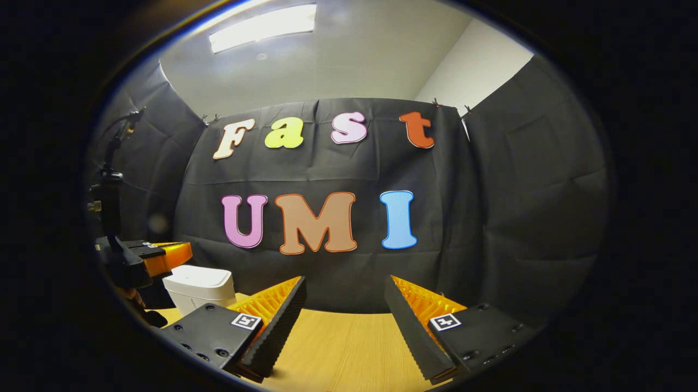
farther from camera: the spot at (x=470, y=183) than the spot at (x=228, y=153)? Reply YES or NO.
NO
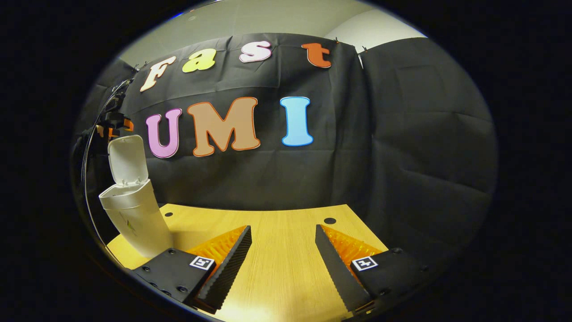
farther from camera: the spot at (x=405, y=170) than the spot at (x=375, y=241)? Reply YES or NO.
YES
